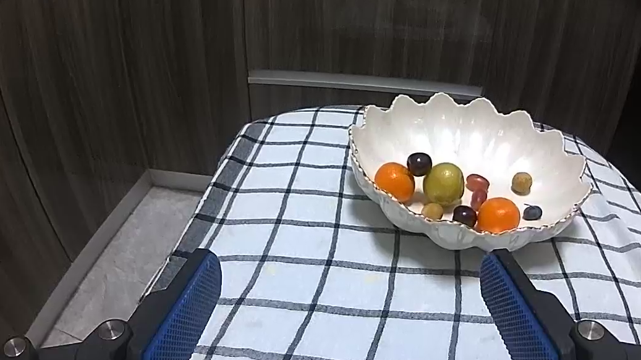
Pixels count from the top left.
(1) how wide would u say the green fruit near (445, 181) is
Report lengths in cm.
Solution: 4.4
(2) Distance from camera: which is greater, the white scalloped bowl near (497, 145) or the green fruit near (445, 181)?
Solution: white scalloped bowl
(3) In three-dimensional space, how far apart are the green fruit near (445, 181) and the white scalloped bowl near (497, 145)? Report lengths in cm.
Solution: 15.6
